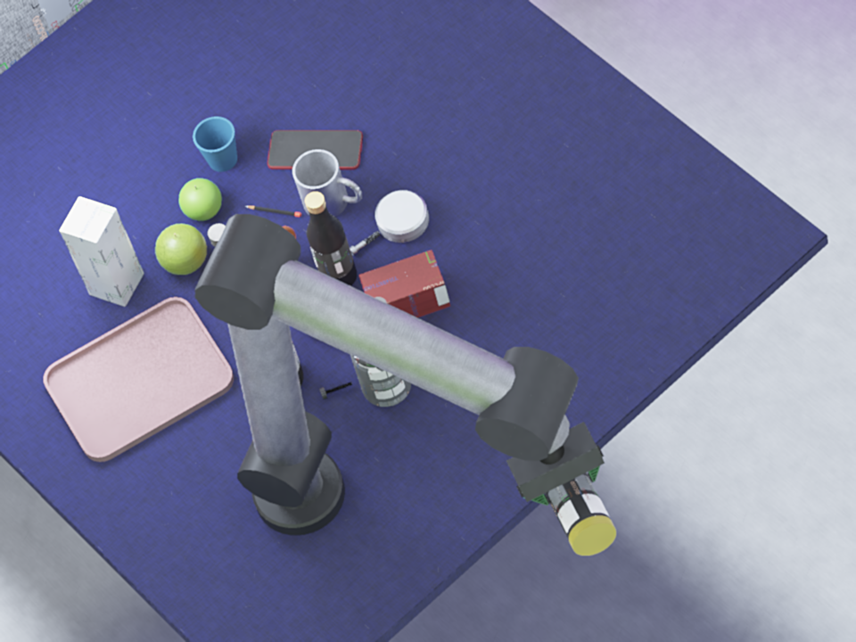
Q: please estimate depth for the cup near <217, 143>
A rough figure will do.
A: About 516 centimeters.
Q: Checking: how far is the tray near <138, 379> from my camera right now? A rough figure will do.
A: I'd say 497 centimeters.
Q: is pixel <296, 299> nearer to camera compared to pixel <421, 209>
True or false?
A: true
